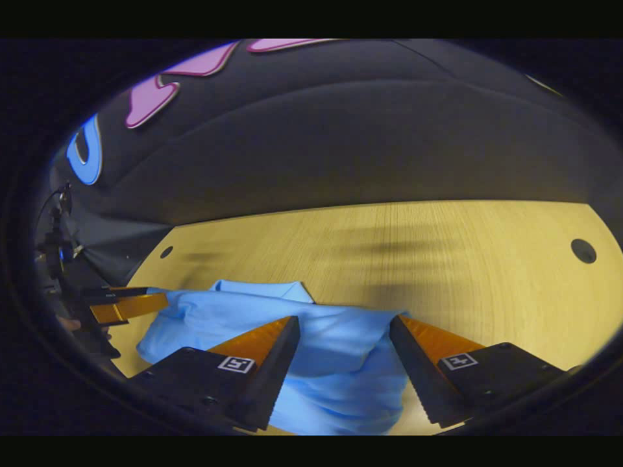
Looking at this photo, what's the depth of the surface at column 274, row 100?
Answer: approx. 20 centimeters
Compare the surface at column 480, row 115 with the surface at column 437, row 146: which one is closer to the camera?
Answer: the surface at column 480, row 115
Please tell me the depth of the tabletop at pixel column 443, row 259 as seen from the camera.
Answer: approx. 22 centimeters
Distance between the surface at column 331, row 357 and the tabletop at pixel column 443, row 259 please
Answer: approx. 19 centimeters
